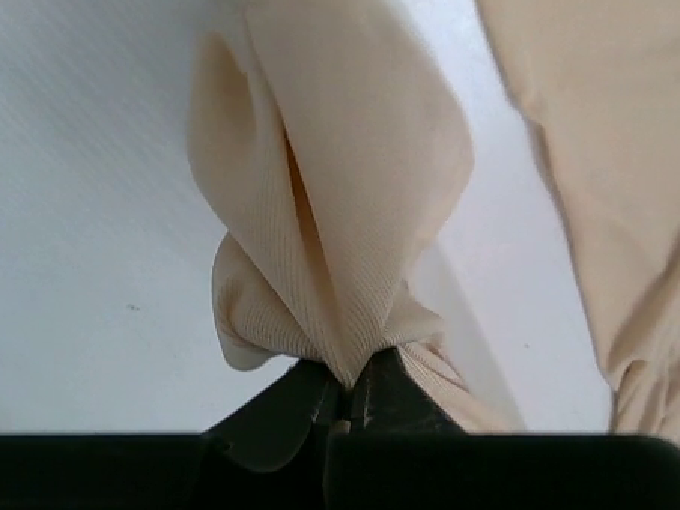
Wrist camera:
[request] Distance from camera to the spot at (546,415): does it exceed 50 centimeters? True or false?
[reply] false
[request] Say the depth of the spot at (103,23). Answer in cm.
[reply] about 23.6 centimeters
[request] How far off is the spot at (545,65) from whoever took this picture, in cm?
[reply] about 24.8 centimeters
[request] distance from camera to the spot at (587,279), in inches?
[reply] about 12.2 inches
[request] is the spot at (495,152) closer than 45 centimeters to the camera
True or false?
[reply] true
